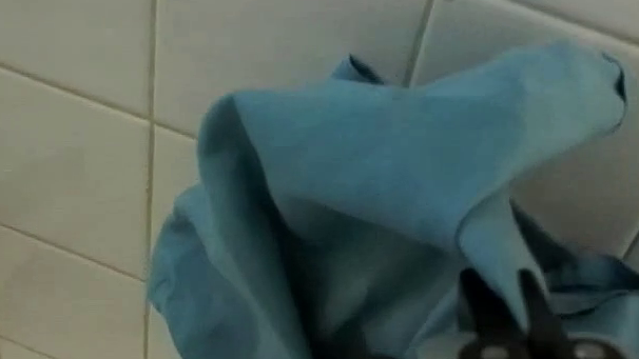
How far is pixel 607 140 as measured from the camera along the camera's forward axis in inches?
11.55

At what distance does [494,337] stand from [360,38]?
194mm

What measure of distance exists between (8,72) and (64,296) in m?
0.154

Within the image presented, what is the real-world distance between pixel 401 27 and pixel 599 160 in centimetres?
9.3

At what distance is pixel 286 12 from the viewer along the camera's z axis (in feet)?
1.028

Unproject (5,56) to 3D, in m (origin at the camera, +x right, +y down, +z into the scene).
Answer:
(-0.149, -0.058, 0.382)

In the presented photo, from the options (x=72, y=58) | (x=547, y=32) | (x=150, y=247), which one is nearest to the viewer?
(x=547, y=32)

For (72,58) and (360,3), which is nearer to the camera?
(360,3)

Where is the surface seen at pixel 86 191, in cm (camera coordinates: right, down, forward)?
(-12.2, 0.7, 41.7)

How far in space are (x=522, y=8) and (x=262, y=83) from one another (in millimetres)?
116

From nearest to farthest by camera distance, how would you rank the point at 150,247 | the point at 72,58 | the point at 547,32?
the point at 547,32 → the point at 72,58 → the point at 150,247

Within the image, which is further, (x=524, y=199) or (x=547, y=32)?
(x=524, y=199)

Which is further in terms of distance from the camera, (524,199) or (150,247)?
(150,247)

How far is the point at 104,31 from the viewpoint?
0.352 meters

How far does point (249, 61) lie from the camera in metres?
0.333

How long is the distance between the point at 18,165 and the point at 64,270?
7.3cm

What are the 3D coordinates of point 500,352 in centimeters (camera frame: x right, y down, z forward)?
(3.0, 2.8, 12.4)

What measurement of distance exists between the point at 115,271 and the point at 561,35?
285 millimetres

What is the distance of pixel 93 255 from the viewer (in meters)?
0.446

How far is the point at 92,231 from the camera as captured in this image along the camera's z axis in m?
0.434

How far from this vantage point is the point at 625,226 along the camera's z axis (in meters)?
0.312

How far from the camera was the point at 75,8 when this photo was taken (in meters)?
0.350

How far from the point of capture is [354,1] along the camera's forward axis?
0.982 ft
